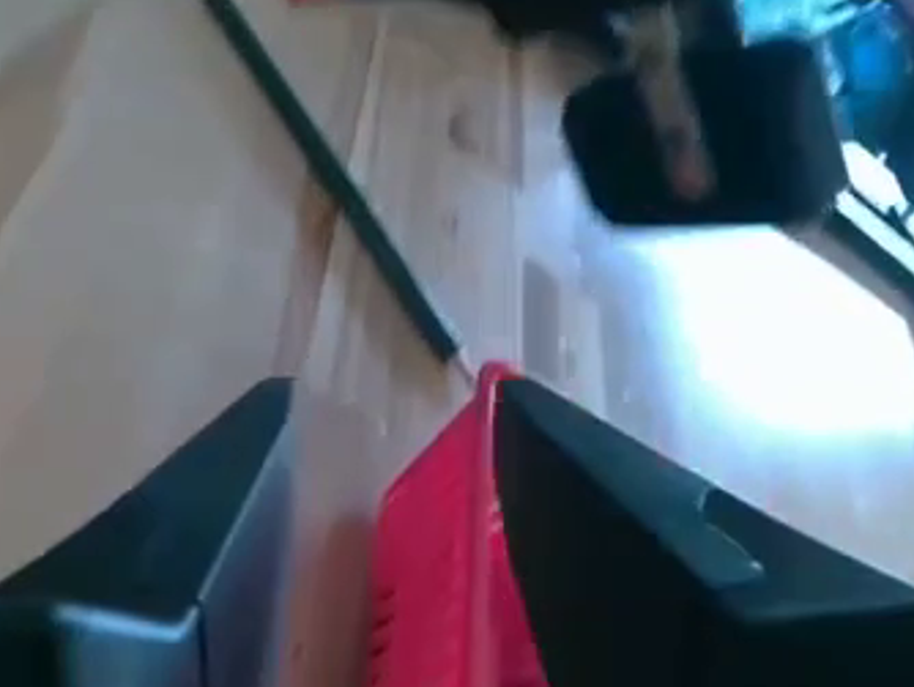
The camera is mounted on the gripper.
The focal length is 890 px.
Approach-axis distance from fingertips to the dark pencil, please.
a) 11.1 cm b) 6.1 cm c) 20.4 cm
c) 20.4 cm
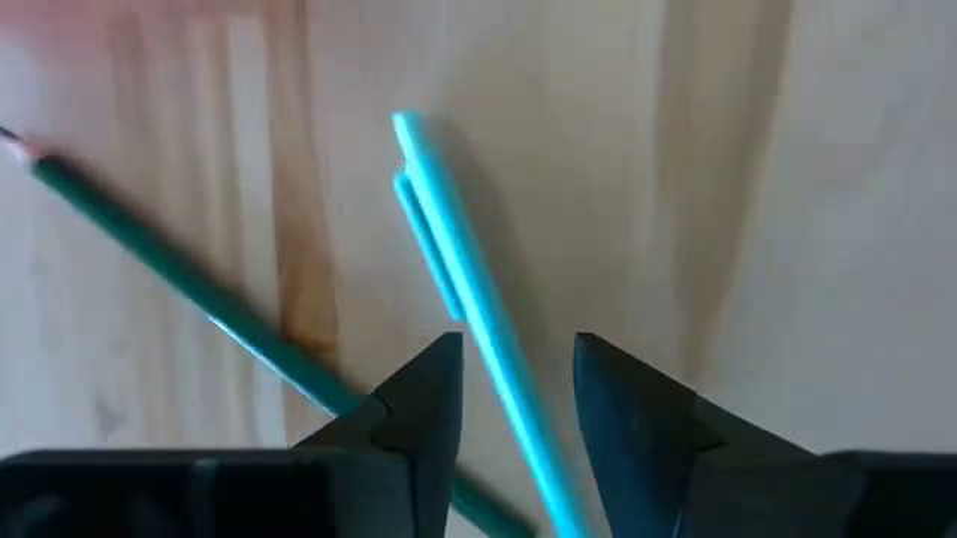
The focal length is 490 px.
Approach-axis distance from fingertips to the teal pen at x=479, y=323, please. Measure in cm.
1.1 cm
